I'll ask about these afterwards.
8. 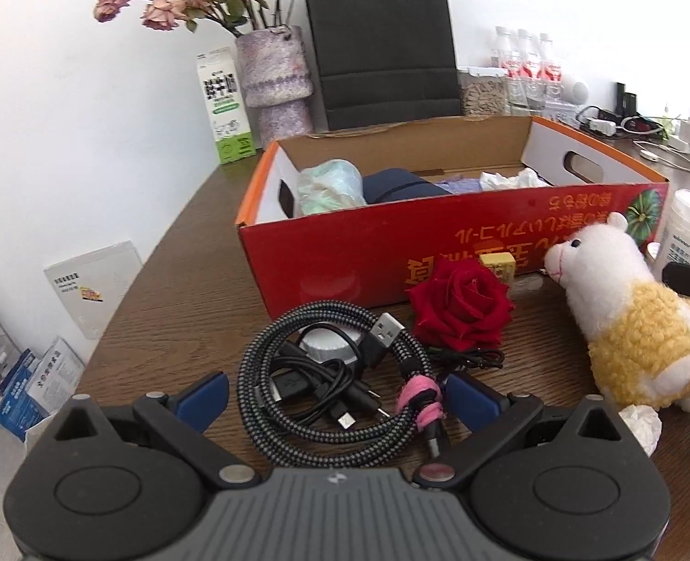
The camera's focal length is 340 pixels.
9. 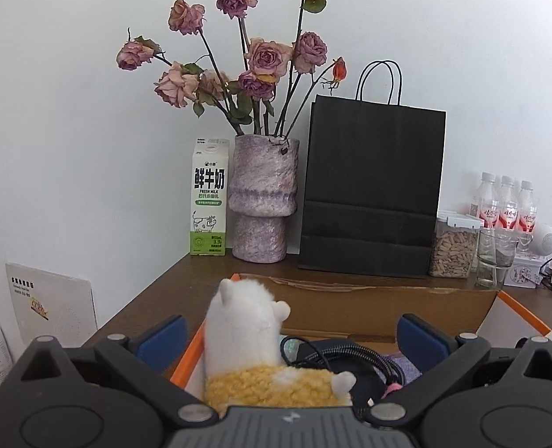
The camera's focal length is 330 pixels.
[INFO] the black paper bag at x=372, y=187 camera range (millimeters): 586
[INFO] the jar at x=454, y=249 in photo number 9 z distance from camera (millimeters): 586
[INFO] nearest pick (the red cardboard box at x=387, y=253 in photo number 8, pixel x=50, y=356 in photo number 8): red cardboard box at x=387, y=253 in photo number 8
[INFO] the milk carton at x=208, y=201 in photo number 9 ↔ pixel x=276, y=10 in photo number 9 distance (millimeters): 463
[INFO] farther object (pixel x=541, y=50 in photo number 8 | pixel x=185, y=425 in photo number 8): pixel x=541, y=50 in photo number 8
